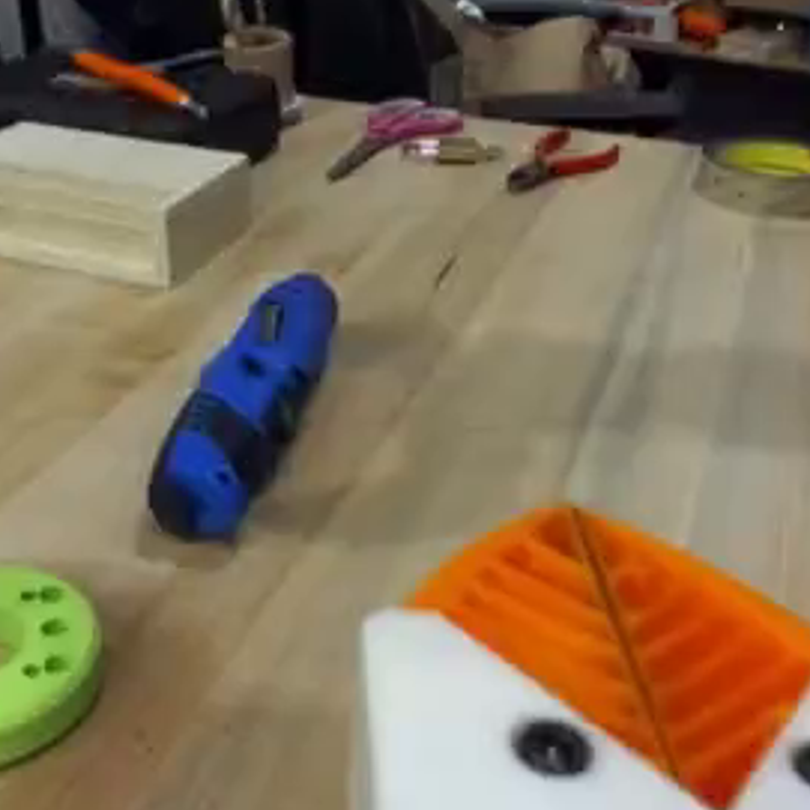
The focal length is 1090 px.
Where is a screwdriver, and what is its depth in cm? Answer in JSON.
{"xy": [246, 402], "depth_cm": 48.3}
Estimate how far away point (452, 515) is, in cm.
47.6
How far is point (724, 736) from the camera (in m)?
0.120
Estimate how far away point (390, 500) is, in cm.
48.6
